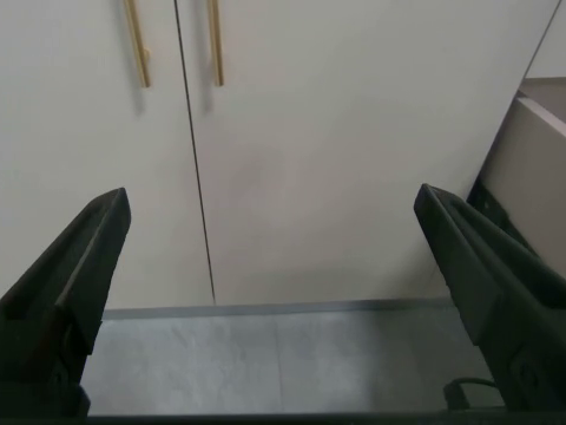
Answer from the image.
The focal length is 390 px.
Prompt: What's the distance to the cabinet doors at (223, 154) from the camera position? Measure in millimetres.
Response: I'd estimate 476 millimetres.

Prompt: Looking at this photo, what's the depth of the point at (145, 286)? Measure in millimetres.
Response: 623 millimetres from the camera.

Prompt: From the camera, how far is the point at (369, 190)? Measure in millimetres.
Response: Looks like 545 millimetres.

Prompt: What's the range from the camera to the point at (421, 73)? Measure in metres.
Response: I'd estimate 0.440 metres.

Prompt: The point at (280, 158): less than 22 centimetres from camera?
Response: no

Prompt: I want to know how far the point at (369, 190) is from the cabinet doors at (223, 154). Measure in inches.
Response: It comes to 8.3 inches.

